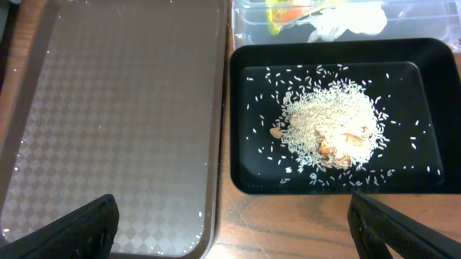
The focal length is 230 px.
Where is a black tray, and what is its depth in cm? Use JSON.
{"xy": [421, 85], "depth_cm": 31.3}
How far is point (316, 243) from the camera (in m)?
0.277
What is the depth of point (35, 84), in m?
0.354
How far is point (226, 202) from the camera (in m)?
0.295
